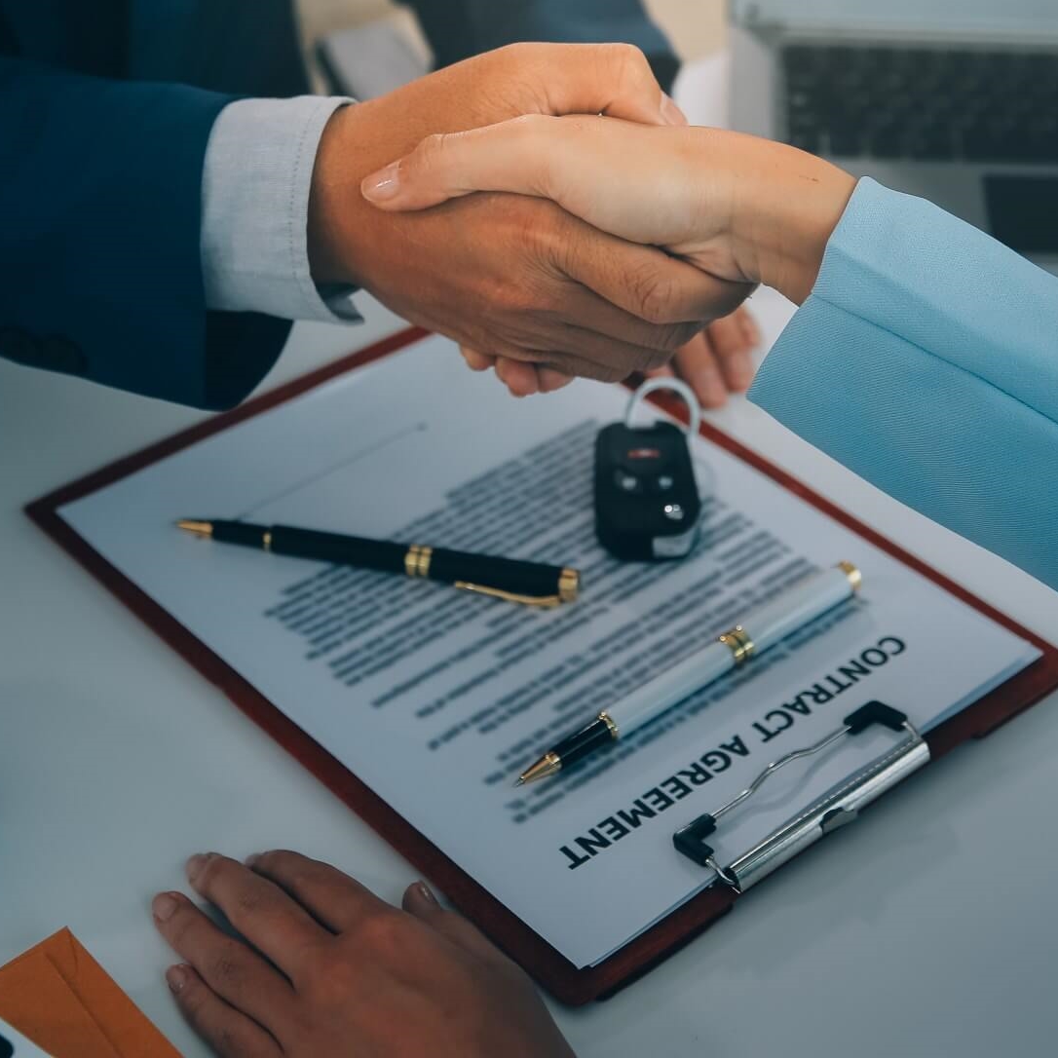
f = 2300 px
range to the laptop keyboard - 1087 mm
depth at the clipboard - 737 mm
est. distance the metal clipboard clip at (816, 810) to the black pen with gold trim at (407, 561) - 183 mm
